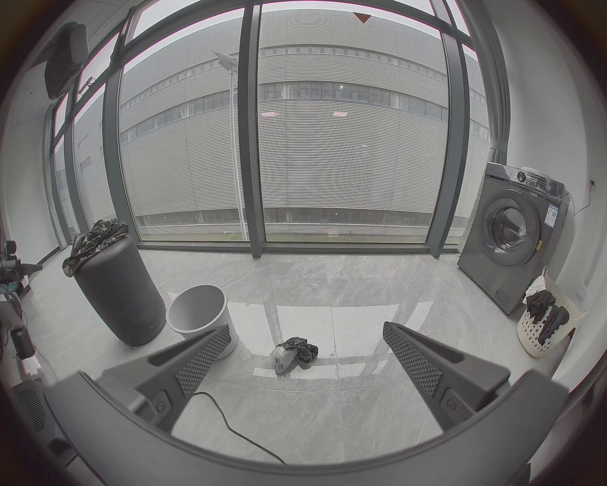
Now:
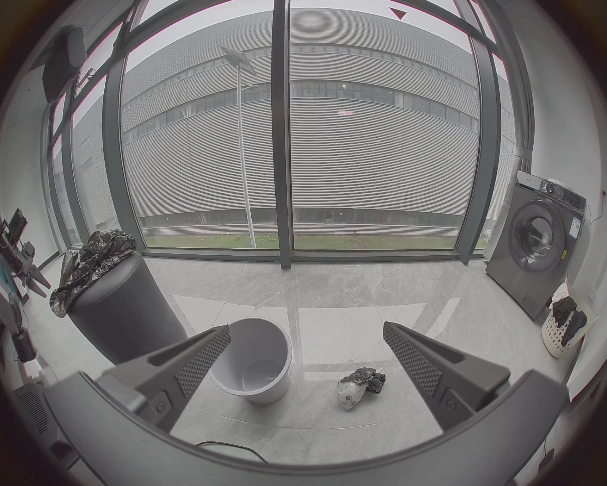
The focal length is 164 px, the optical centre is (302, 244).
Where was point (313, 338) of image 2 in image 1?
[264, 314]
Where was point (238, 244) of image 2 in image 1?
[218, 236]
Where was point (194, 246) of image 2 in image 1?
[183, 239]
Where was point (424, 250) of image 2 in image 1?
[395, 243]
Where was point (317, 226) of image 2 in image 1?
[284, 219]
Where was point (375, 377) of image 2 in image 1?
[305, 349]
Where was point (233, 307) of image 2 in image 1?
hidden
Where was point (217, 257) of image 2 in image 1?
[201, 248]
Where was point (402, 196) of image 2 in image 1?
[365, 190]
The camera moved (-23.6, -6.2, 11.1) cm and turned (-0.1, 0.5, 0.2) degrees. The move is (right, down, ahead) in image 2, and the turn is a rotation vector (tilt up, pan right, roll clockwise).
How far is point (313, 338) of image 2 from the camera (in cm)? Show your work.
In image 1: (264, 314)
Lens distortion: too large to triangulate
Depth by eye ~ 63.4 cm
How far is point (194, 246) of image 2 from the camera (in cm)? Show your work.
In image 1: (183, 239)
Lens distortion: too large to triangulate
Depth by eye ~ 117.5 cm
